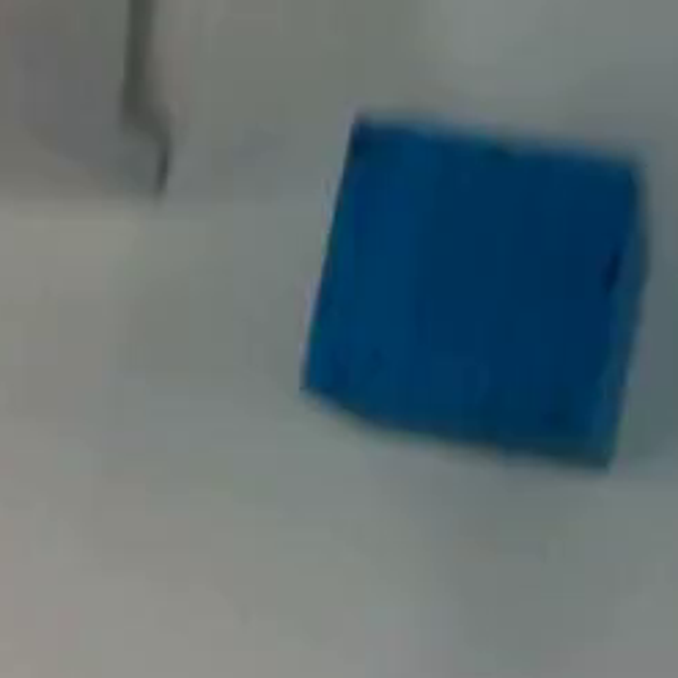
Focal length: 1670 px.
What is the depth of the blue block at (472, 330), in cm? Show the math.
Actual size ≈ 5.0 cm
Edge pixels: (454, 436), (506, 142)
Apparent size = √((506 - 454)² + (436 - 142)²) = 299 px
Distance = focal length × actual size / apparent size = 1670 × 5.0 / 299 = 27.9 cm
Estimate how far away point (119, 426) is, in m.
0.34
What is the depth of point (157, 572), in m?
0.33
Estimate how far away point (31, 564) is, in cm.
33.4
